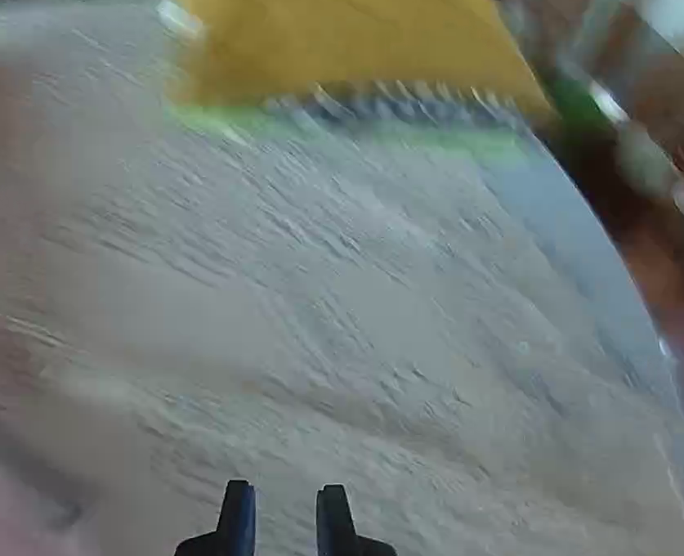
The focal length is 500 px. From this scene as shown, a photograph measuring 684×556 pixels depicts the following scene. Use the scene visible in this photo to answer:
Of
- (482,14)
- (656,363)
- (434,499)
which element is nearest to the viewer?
(434,499)

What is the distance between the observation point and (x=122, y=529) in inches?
6.66

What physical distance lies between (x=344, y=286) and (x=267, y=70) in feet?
0.500

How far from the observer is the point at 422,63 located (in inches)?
13.64

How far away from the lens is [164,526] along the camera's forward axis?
0.176 metres

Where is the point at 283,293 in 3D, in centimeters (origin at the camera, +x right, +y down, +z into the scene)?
(-3.0, 0.8, 26.2)

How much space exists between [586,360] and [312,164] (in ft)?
0.735

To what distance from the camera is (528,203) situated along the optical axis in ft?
1.285

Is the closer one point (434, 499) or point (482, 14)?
point (434, 499)

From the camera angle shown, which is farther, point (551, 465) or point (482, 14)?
point (482, 14)

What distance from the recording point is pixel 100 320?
0.719ft

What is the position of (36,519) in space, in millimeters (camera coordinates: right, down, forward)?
(-123, 94, 158)

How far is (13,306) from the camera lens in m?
0.208

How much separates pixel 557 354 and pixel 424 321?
99 mm

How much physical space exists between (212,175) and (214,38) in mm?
103

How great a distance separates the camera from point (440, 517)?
0.710 ft

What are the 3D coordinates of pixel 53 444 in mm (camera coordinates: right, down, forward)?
(-122, 67, 179)

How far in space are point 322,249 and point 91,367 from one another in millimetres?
142

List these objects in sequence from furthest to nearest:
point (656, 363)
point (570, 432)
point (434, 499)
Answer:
point (656, 363) → point (570, 432) → point (434, 499)

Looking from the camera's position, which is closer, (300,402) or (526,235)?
(300,402)

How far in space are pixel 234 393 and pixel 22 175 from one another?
18.7cm

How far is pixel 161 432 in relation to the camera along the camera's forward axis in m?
0.199

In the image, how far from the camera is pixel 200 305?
241 mm
